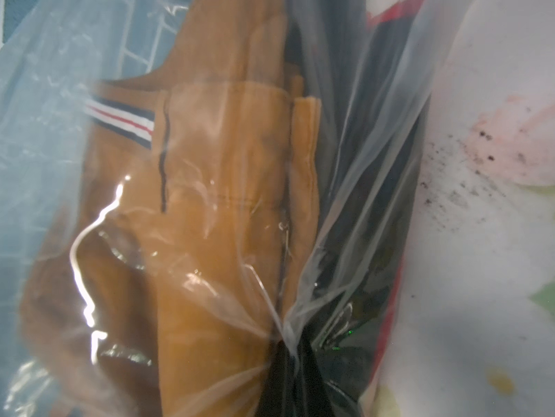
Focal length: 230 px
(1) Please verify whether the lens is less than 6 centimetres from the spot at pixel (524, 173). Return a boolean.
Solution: false
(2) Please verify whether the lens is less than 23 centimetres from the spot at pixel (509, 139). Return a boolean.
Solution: true
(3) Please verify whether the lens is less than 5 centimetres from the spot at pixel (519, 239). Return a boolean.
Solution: false
